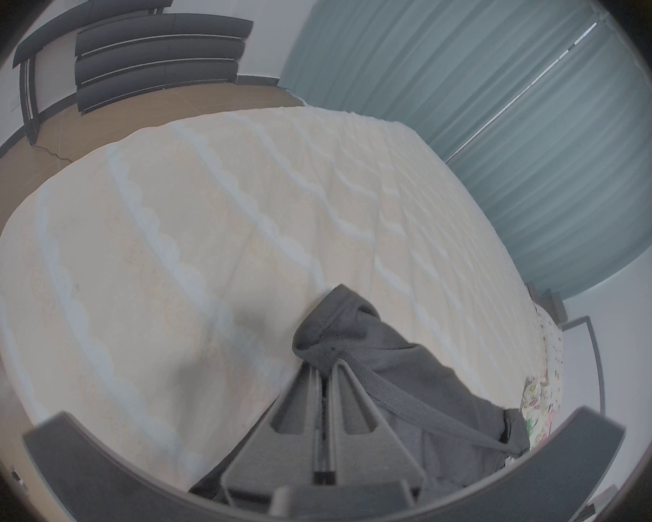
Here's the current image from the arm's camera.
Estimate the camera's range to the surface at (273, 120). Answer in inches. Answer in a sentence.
The camera is separated from the surface at (273, 120) by 9.0 in.

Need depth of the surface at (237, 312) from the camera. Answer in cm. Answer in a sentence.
From the lens, the surface at (237, 312) is about 11.3 cm away.

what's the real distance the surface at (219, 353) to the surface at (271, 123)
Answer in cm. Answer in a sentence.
distance from the surface at (219, 353) to the surface at (271, 123) is roughly 27.9 cm

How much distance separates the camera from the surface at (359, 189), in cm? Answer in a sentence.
The depth of the surface at (359, 189) is 25.5 cm.

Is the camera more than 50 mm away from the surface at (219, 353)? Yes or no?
yes

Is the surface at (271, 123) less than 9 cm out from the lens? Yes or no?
no

